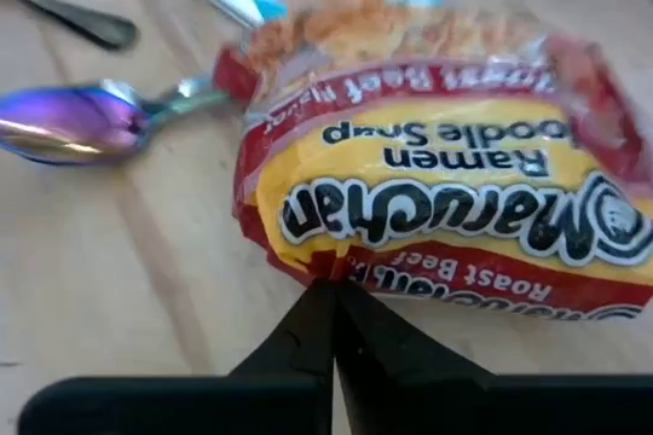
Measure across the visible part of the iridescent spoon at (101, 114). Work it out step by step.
Physical span ≈ 3.3 cm
Edge pixels: (98, 81), (107, 162)
Apparent span = √((107 − 98)² + (162 − 81)²) = 81 px
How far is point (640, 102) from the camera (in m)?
0.151
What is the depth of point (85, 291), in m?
0.140
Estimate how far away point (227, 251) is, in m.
0.141
